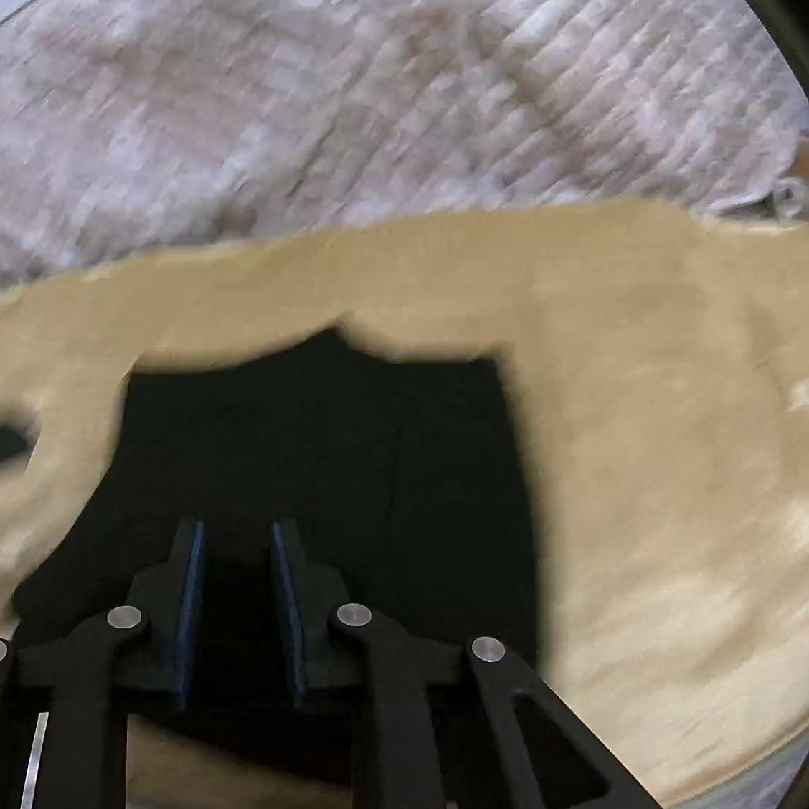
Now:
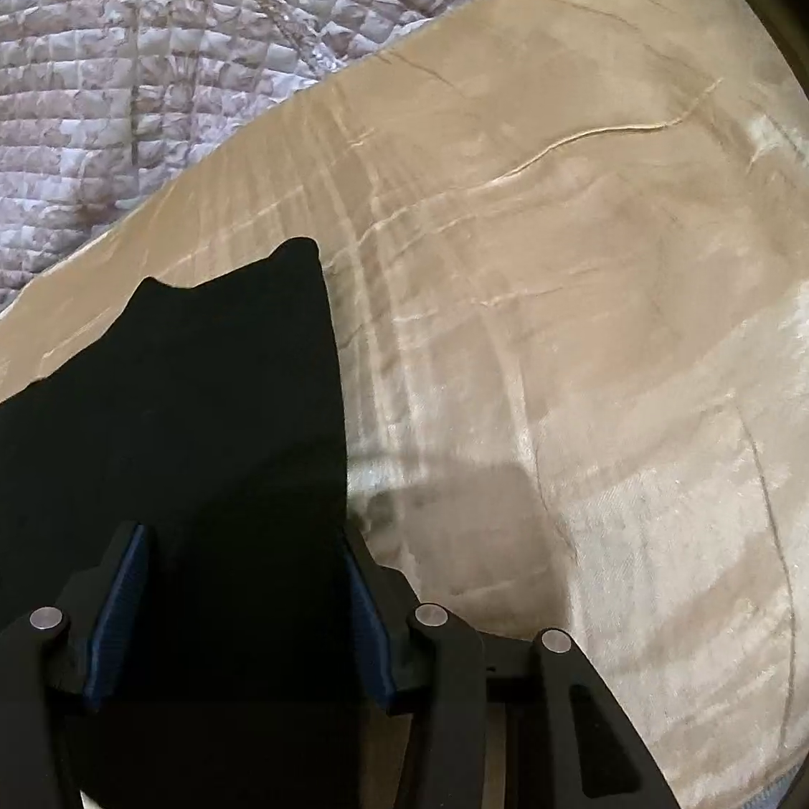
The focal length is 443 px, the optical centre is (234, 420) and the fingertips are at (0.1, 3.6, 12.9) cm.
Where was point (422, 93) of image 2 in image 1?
[580, 267]
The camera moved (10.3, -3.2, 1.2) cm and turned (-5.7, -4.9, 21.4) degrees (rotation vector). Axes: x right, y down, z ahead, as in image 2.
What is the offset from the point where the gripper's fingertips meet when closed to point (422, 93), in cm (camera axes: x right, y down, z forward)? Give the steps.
Same point in image 1: (580, 267)
Lens distortion: too large to triangulate
Estimated depth ≈ 18.9 cm
Right of the camera ≈ 11.1 cm
Down from the camera ≈ -19.2 cm
From the fingertips = (right, down, depth) - fingertips = (11.1, -19.2, 18.9) - (0.1, 3.6, 12.9) = (11.0, -22.8, 6.0) cm
Would the fingertips close on that exact spot? no
